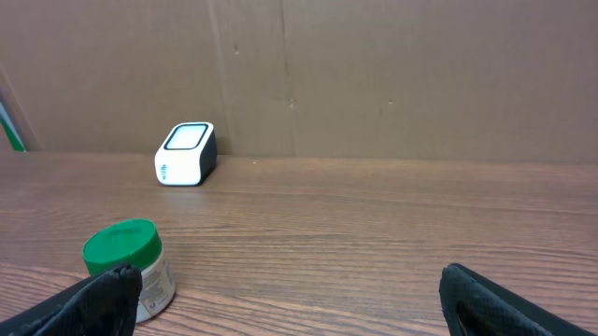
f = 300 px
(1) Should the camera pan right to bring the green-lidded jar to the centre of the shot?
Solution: no
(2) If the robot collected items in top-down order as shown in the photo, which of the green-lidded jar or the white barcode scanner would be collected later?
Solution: the green-lidded jar
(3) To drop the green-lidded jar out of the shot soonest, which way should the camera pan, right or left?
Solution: right
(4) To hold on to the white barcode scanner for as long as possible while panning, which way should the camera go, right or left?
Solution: left
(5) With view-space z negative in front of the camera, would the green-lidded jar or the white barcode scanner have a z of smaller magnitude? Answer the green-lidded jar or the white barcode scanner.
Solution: the green-lidded jar
